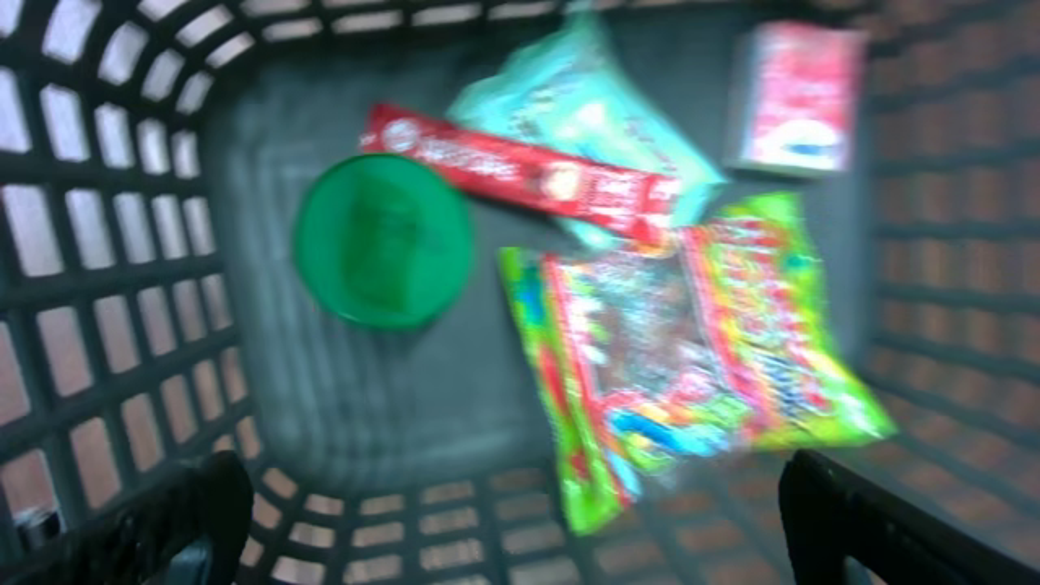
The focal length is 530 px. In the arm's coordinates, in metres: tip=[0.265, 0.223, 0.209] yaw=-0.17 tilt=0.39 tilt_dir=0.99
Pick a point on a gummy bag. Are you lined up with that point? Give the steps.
Gummy bag: pixel (818, 408)
Spot straight below the gripper: (461, 318)
Offset right in the picture ~ 0.172 m
Offset up in the picture ~ -0.038 m
Picture right, in the arm's axes = (cos(yaw), sin(yaw)) = (cos(-0.17), sin(-0.17)) = (0.986, -0.169)
Picture up, in the arm's axes = (-sin(yaw), cos(yaw)) = (0.169, 0.986)
Move = offset right * picture right + offset up * picture up = 0.172 * (0.986, -0.169) + (-0.038) * (0.169, 0.986) = (0.163, -0.067) m
New position = tip + move = (0.265, 0.223) + (0.163, -0.067) = (0.428, 0.156) m
Length of the move = sqrt(0.163**2 + (-0.067)**2) = 0.176 m
Lined up (within 0.02 m)? 0.176 >= 0.02, so no
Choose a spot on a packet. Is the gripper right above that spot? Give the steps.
Packet: pixel (550, 181)
Spot straight below the gripper: (461, 318)
Offset right in the picture ~ 0.041 m
Offset up in the picture ~ 0.071 m
Picture right, in the arm's axes = (cos(yaw), sin(yaw)) = (cos(-0.17), sin(-0.17)) = (0.986, -0.169)
Picture up, in the arm's axes = (-sin(yaw), cos(yaw)) = (0.169, 0.986)
Move = offset right * picture right + offset up * picture up = 0.041 * (0.986, -0.169) + 0.071 * (0.169, 0.986) = (0.052, 0.063) m
New position = tip + move = (0.265, 0.223) + (0.052, 0.063) = (0.317, 0.286) m
Length of the move = sqrt(0.052**2 + 0.063**2) = 0.082 m
Lined up (within 0.02 m)? 0.082 >= 0.02, so no
